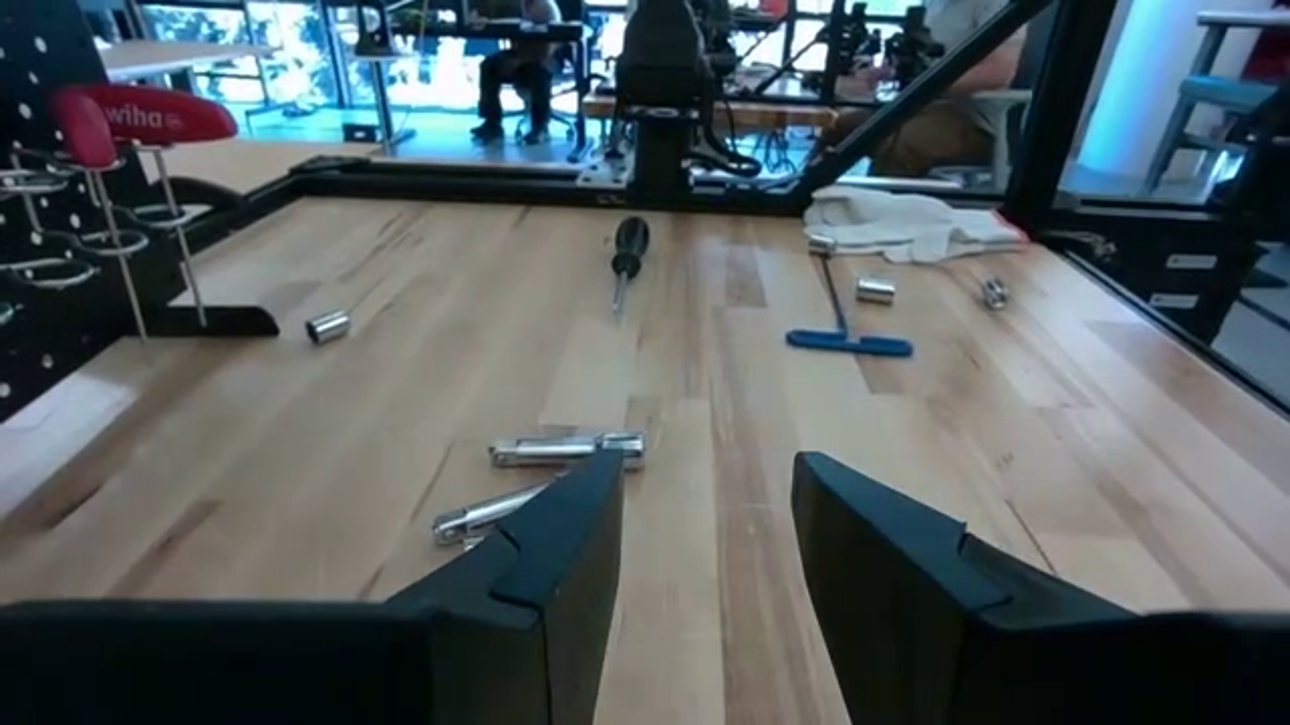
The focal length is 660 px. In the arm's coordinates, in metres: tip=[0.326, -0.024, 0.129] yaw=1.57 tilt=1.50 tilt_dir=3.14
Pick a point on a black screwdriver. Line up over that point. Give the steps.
Black screwdriver: pixel (633, 230)
Spot straight below the gripper: below the image
Offset right in the image: about -0.025 m
Offset up in the image: about 0.435 m
Image right, in the arm's axes = (cos(yaw), sin(yaw)) = (cos(1.57), sin(1.57)) = (0.001, 1.000)
Image up, in the arm's axes = (-sin(yaw), cos(yaw)) = (-1.000, 0.001)
Move = offset right * image right + offset up * image up = -0.025 * (0.001, 1.000) + 0.435 * (-1.000, 0.001) = (-0.435, -0.025) m
Target = tip + move = (0.326, -0.024) + (-0.435, -0.025) = (-0.109, -0.049) m
Length of the move = sqrt((-0.435)^2 + (-0.025)^2) = 0.436 m
Lined up before moving (within 0.02 m)? 0.436 >= 0.02, so no
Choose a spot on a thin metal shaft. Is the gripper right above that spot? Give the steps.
Thin metal shaft: pixel (101, 188)
Spot straight below the gripper: below the image
Offset right in the image: about -0.257 m
Offset up in the image: about 0.203 m
Image right, in the arm's axes = (cos(yaw), sin(yaw)) = (cos(1.57), sin(1.57)) = (0.001, 1.000)
Image up, in the arm's axes = (-sin(yaw), cos(yaw)) = (-1.000, 0.001)
Move = offset right * image right + offset up * image up = -0.257 * (0.001, 1.000) + 0.203 * (-1.000, 0.001) = (-0.203, -0.257) m
Target = tip + move = (0.326, -0.024) + (-0.203, -0.257) = (0.123, -0.281) m
Length of the move = sqrt((-0.203)^2 + (-0.257)^2) = 0.328 m
Lined up (within 0.02 m)? 0.328 >= 0.02, so no
